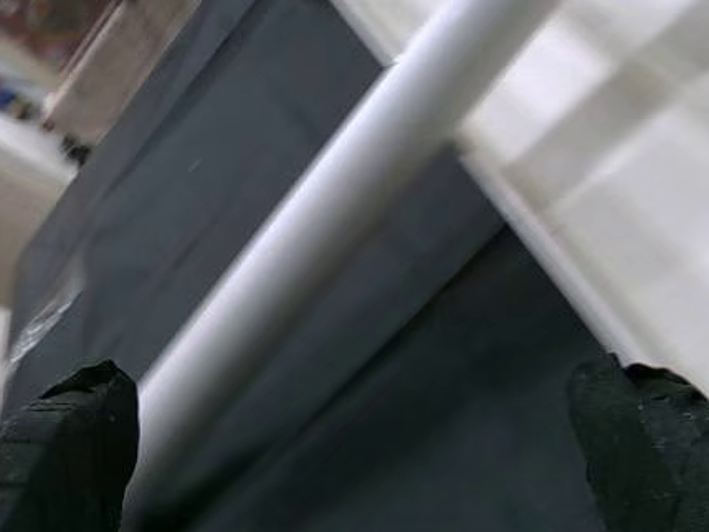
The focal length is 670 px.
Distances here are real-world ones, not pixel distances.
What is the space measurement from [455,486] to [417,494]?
1.5 centimetres

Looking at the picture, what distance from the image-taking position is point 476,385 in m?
0.217

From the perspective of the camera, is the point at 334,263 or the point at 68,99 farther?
the point at 68,99

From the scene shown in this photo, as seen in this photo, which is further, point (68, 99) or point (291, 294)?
point (68, 99)

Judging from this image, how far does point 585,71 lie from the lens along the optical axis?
0.746ft

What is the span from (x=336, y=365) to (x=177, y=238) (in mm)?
259

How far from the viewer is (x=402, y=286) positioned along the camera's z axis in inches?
10.53

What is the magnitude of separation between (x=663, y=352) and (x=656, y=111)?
0.074 metres

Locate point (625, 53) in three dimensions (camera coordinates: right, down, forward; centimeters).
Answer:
(8.4, -6.6, 21.9)

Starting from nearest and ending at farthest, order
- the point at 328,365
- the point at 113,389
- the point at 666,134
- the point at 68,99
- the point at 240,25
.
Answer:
the point at 113,389, the point at 666,134, the point at 328,365, the point at 240,25, the point at 68,99

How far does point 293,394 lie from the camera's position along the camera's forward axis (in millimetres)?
288

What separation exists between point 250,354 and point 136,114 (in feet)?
1.930

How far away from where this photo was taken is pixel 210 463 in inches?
12.30

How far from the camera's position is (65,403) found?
8.0 cm

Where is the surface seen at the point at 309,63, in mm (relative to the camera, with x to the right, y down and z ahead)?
(-31, -134, 450)

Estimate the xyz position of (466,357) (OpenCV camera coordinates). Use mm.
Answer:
(37, 31, 226)

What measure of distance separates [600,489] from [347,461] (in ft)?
0.536

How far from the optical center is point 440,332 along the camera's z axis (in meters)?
0.241

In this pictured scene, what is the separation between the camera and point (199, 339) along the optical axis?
0.803ft

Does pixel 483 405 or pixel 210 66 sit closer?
pixel 483 405

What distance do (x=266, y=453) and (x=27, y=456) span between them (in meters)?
0.223

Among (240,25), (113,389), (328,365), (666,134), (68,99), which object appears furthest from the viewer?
(68,99)

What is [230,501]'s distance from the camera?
28.6 centimetres
